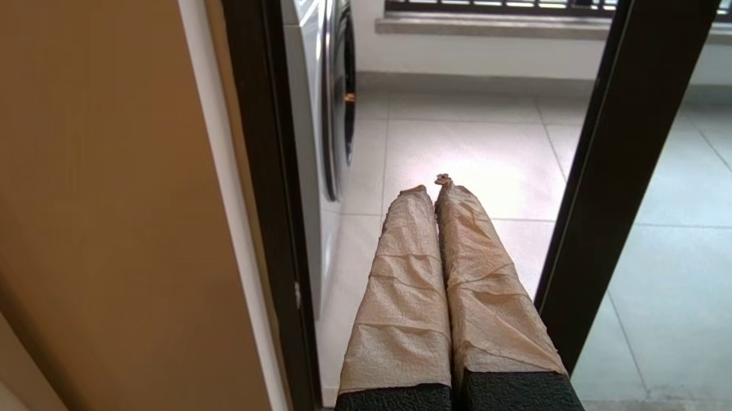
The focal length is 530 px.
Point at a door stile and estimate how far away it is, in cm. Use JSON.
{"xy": [623, 153], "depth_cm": 57.1}
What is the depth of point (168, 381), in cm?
81.0
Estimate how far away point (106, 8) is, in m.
0.44
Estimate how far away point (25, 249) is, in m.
0.65
